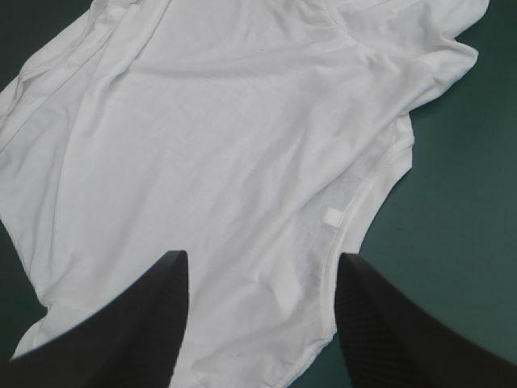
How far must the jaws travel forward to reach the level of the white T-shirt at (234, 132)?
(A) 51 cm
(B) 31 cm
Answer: B
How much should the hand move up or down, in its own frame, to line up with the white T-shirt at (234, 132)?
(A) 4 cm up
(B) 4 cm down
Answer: B
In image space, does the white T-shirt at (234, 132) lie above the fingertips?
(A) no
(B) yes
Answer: B
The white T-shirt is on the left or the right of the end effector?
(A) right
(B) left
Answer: B
